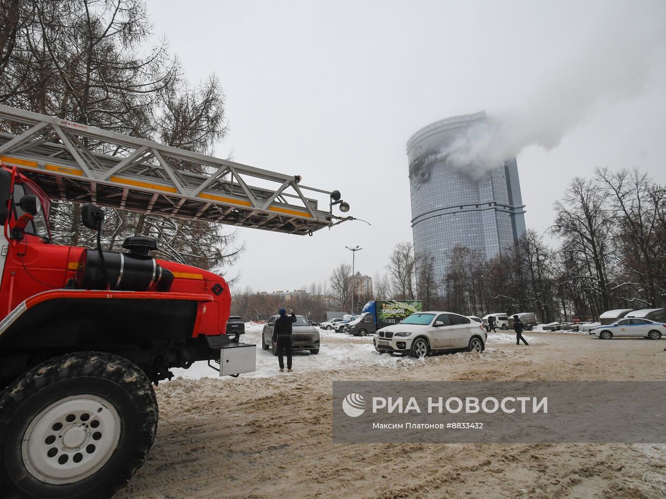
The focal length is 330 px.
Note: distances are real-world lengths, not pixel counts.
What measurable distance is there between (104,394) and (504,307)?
190 ft

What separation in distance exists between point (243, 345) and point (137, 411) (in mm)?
1310

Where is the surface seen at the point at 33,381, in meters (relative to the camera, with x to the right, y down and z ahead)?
(-2.23, 0.99, 2.46)

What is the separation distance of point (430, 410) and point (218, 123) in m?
12.5

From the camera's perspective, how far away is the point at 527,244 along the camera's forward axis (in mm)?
46337

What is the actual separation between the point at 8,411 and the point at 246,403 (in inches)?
155

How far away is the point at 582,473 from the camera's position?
3.06 metres

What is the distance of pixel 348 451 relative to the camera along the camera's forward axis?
368 centimetres

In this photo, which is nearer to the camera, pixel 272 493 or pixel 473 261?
pixel 272 493

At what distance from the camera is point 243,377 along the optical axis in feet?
26.6

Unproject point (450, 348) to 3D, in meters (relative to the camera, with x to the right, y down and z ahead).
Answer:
(4.24, 3.57, 11.92)

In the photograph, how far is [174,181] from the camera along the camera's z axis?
521 centimetres

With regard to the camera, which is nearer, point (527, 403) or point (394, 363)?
point (527, 403)

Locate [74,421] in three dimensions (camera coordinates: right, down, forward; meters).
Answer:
(-2.04, 1.36, 2.60)

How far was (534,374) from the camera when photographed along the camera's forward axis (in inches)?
318

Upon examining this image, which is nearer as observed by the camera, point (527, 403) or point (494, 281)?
point (527, 403)

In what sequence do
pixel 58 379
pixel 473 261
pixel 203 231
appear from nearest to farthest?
pixel 58 379
pixel 203 231
pixel 473 261

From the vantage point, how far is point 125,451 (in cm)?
265

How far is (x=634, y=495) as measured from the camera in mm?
2657

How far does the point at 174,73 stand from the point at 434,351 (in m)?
12.6

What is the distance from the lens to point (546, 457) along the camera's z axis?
341cm

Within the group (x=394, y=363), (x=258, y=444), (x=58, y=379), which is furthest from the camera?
(x=394, y=363)

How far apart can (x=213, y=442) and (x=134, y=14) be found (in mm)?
10490
